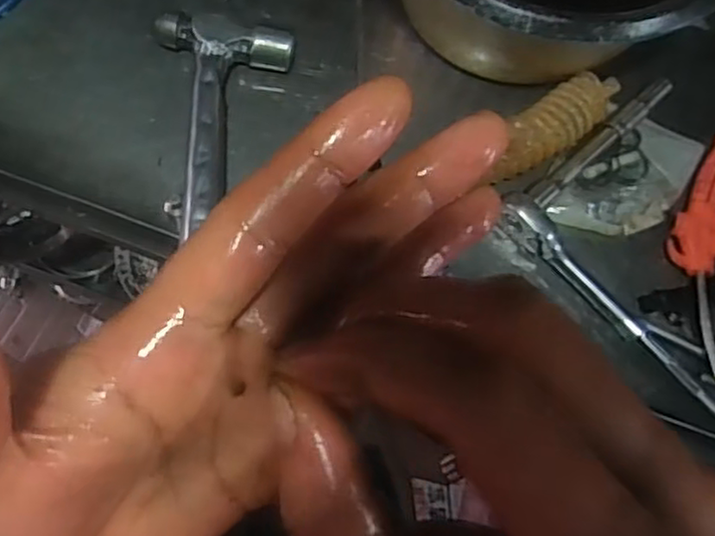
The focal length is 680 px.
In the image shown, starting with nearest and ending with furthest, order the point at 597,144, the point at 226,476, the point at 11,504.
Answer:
the point at 11,504 → the point at 226,476 → the point at 597,144

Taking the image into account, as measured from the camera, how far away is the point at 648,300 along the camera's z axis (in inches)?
24.42

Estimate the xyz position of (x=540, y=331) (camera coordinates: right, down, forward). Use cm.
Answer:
(3.7, 1.2, 15.2)

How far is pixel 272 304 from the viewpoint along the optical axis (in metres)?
0.171

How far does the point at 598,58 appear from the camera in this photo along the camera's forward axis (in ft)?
2.038

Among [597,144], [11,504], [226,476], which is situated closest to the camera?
[11,504]

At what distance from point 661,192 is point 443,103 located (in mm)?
206

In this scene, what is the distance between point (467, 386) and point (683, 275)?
1.783 feet

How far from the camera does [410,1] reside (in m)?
0.629

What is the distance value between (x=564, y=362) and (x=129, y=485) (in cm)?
10.8

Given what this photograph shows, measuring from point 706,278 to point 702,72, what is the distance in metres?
0.232

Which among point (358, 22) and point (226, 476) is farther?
point (358, 22)

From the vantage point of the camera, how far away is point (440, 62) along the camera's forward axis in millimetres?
665

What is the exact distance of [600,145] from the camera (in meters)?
0.635

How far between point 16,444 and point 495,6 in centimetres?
47.4

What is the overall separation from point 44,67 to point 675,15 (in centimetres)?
53.7

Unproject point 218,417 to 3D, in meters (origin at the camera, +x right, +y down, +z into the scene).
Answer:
(-0.036, 0.037, 0.172)

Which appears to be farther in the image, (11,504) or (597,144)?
(597,144)

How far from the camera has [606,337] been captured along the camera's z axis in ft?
2.007

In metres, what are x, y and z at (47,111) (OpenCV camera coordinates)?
(-0.290, -0.145, 0.586)

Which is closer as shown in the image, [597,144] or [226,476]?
[226,476]

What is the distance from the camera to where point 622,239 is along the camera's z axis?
63.1 cm

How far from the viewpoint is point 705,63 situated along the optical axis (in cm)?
71.9
